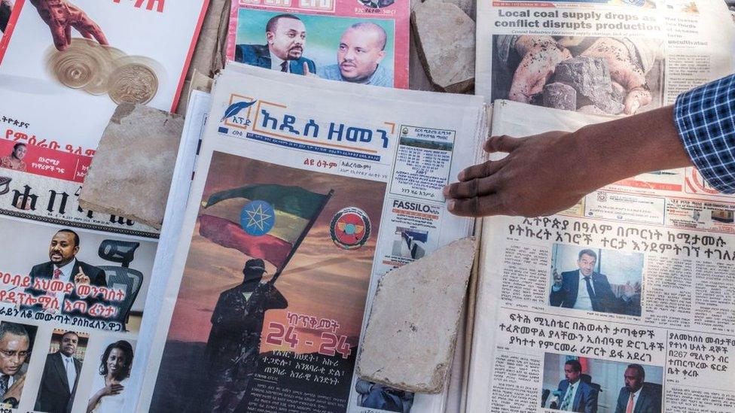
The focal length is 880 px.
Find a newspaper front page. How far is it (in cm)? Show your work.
Position in the image: (303, 241)
Edge pixels: (203, 409), (390, 90)
Apparent size = √((390 − 203)² + (409 − 90)²) = 370 px
Actual size ≈ 38.4 cm
Depth = focal length × actual size / apparent size = 880 × 38.4 / 370 = 91.3 cm
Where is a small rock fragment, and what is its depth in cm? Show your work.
Position in the image: (416, 320)
Edge pixels: (388, 385), (455, 241)
Apparent size = √((455 − 388)² + (385 − 241)²) = 159 px
Actual size ≈ 15.7 cm
Depth = focal length × actual size / apparent size = 880 × 15.7 / 159 = 86.9 cm
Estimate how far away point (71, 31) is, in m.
1.006
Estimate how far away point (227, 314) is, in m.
0.896
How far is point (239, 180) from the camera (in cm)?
92.6
